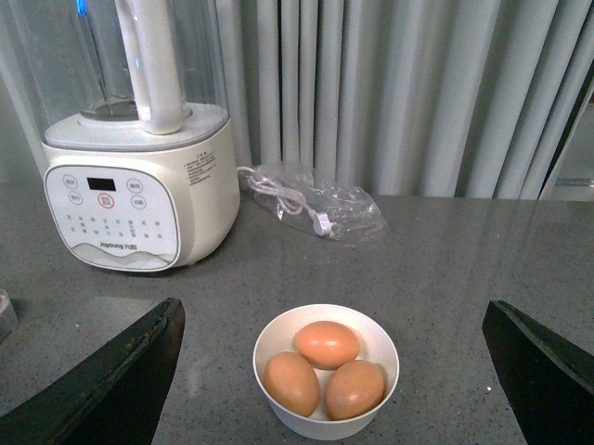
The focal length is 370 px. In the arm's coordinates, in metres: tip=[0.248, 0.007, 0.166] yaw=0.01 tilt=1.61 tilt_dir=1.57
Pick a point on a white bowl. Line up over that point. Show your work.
White bowl: at (322, 428)
Going straight down, the gripper lands: below the image
Offset right in the image ≈ 0.006 m
Offset up in the image ≈ 0.089 m
Image right, in the arm's axes = (cos(yaw), sin(yaw)) = (cos(0.01), sin(0.01)) = (1.000, 0.010)
Image up, in the arm's axes = (-sin(yaw), cos(yaw)) = (-0.010, 1.000)
Move = offset right × image right + offset up × image up = 0.006 × (1.000, 0.010) + 0.089 × (-0.010, 1.000) = (0.005, 0.089) m
New position = tip + move = (0.248, 0.007) + (0.005, 0.089) = (0.253, 0.096) m
Length of the move = √(0.005² + 0.089²) = 0.089 m
Lined up already (within 0.02 m)? 0.089 ≥ 0.02, so no
